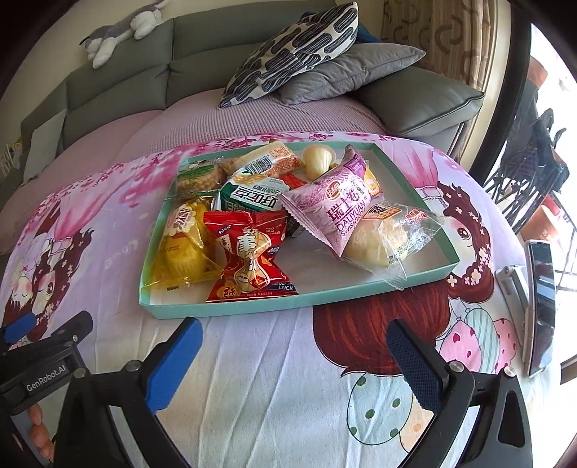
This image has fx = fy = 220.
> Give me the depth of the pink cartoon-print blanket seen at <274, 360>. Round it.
15 cm
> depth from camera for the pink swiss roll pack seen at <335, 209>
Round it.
16 cm
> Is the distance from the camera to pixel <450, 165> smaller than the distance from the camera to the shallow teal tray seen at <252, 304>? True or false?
False
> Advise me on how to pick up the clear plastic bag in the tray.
Grip it gently and lift slowly, since the thin plastic could tear or slip.
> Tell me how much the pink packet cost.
I can't tell what it cost from the photo.
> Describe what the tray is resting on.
A surface covered with a cartoon-print cloth
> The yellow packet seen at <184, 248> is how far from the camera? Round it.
16 cm
